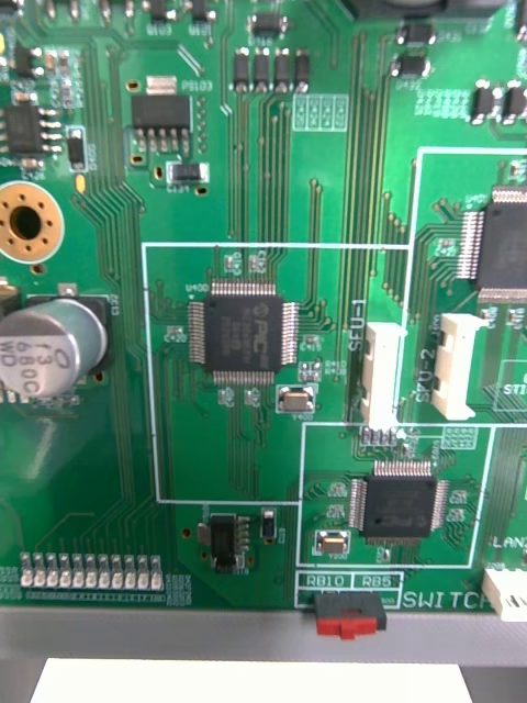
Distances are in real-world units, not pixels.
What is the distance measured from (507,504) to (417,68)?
0.192 ft

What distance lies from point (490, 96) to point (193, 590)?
0.077 metres

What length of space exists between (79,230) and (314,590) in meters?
0.062

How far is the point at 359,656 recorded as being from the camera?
0.229 feet

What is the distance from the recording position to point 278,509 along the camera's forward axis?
0.062 m

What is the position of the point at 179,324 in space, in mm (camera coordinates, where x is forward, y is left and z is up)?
(55, 10, 4)

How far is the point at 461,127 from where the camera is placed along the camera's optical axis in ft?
0.161

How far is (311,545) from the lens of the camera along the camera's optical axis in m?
0.064

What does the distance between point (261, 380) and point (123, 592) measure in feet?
0.136

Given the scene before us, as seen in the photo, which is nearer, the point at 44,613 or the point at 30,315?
the point at 30,315

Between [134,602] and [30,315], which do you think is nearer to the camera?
[30,315]

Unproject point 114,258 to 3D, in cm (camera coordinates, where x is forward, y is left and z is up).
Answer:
(5.3, 1.8, 1.2)

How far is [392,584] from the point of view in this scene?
0.216ft

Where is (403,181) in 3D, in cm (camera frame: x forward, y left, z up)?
(5.1, -1.7, 2.0)

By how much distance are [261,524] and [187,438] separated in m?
0.017

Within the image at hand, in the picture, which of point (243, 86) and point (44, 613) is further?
point (44, 613)

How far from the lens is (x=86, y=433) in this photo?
5.9cm

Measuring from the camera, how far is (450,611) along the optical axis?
0.067 meters

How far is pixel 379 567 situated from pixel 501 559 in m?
0.018

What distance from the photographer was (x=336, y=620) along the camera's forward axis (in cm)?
6.1

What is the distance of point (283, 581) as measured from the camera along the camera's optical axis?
0.216 ft
